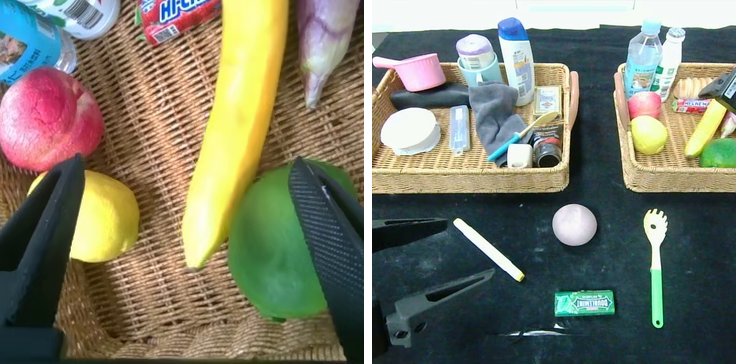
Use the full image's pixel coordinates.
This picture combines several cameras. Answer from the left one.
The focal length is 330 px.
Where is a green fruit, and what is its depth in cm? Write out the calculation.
Position in the image: (275, 247)
Edge pixels: (251, 185), (285, 318)
Span in pixels = sqrt((285 - 251)^2 + (318 - 185)^2) = 137 px
Actual span ≈ 6.9 cm
Depth = focal length * actual span / span in pixels = 330 * 6.9 / 137 = 16.6 cm
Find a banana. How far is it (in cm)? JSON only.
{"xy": [237, 111], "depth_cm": 18.4}
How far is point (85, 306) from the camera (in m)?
0.25
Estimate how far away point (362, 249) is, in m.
0.08
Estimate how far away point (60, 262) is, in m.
0.10
